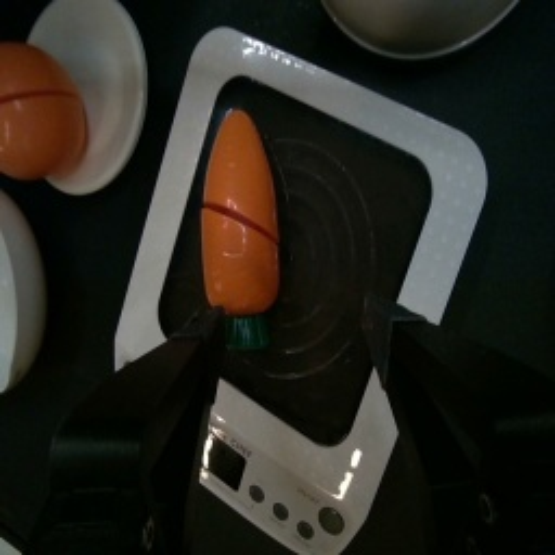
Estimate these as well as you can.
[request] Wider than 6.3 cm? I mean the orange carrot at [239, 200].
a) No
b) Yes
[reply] a)
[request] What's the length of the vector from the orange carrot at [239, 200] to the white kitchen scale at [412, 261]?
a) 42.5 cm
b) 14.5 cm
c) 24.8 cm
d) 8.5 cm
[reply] d)
